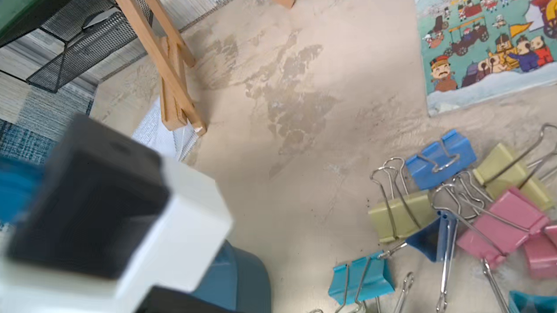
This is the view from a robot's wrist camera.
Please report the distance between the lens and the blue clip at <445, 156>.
9.7 in
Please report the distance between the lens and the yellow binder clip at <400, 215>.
9.9 in
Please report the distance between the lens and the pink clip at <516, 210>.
7.9 in
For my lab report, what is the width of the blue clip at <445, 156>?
1.3 in
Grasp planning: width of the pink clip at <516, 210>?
1.3 in
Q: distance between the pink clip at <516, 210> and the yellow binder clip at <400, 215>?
3.2 in
